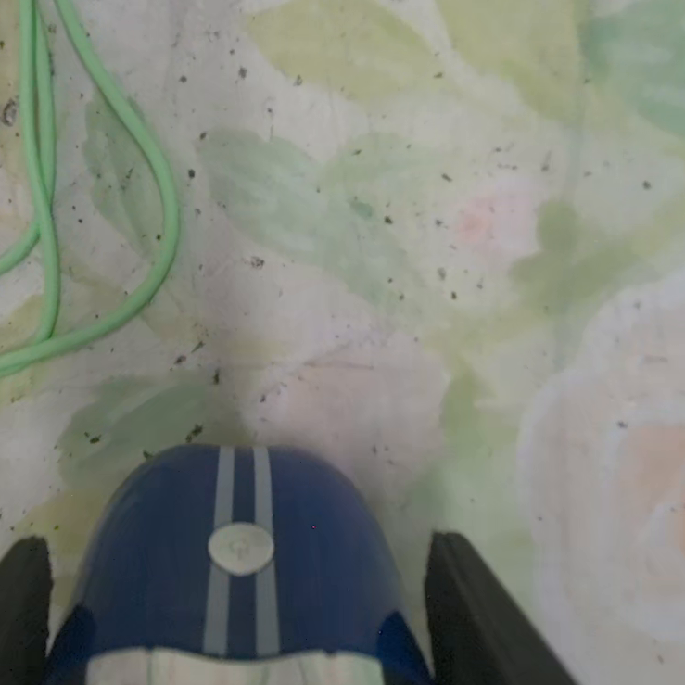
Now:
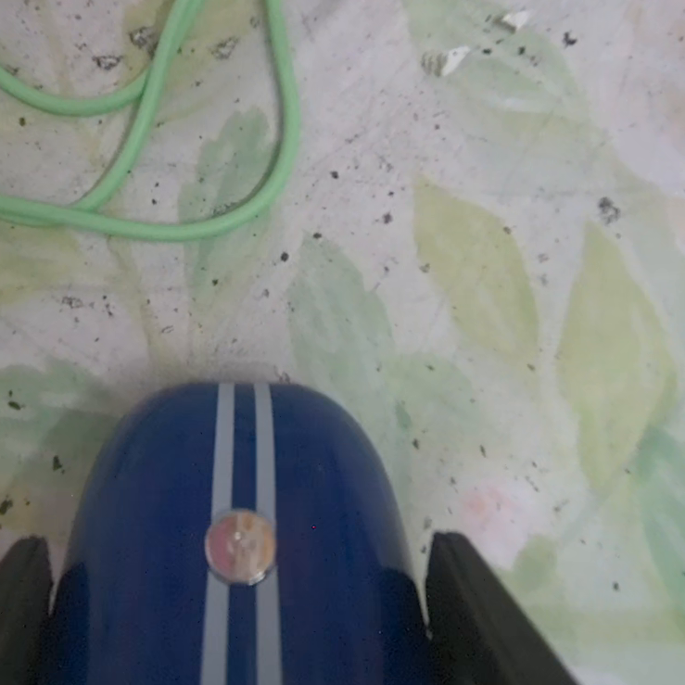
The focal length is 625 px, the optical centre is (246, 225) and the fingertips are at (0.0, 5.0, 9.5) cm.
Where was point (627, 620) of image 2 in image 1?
[679, 203]
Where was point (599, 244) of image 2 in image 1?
out of view
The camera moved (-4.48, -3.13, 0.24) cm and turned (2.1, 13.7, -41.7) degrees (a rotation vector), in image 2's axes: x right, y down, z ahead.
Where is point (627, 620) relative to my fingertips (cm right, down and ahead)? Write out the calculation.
In image 1: (679, 203)
Lens distortion: small
With the camera's turn undone = (679, 203) rotated by (-2.1, -13.7, 41.7) degrees = (410, 439)
Disparity in x = 410 - 627 = -217 px
Pixels from centre = 410 - 246 = 164 px
Depth = (focal length * move right - pixels from centre * move ahead) / disparity = (625 * (-4.48) - 164 * 0.24) / (-217) = (-2800 - 39.36) / (-217) = -2839.36 / (-217) = 13.1 cm
Right of the camera: about 8.0 cm
Down from the camera: about 7.8 cm
Offset = (right, down, depth) - fingertips = (8.0, 7.8, 13.1) - (0.0, 5.0, 9.5) = (8.0, 2.8, 3.6) cm
Between the fingers? no
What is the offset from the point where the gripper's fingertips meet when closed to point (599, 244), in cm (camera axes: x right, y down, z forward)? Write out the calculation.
In image 1: out of view, so can't triangulate
Depth: about 14.5 cm
Right of the camera = (x - centre x) * depth / focal length = (599 - 246) * 14.5 / 625 = 8.2 cm
Down from the camera = (y - centre y) * depth / focal length = (244 - 225) * 14.5 / 625 = 0.4 cm
Offset = (right, down, depth) - fingertips = (8.2, 0.4, 14.5) - (0.0, 5.0, 9.5) = (8.2, -4.6, 5.0) cm
Between the fingers? no
